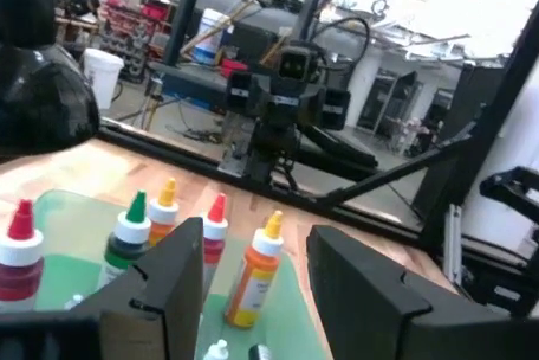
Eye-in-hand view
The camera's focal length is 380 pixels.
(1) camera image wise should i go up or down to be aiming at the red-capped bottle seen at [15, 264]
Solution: Down
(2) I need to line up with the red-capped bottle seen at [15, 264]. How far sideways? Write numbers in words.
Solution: Fourteen centimetres left
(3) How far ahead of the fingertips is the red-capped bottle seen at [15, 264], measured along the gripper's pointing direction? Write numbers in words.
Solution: Ten centimetres
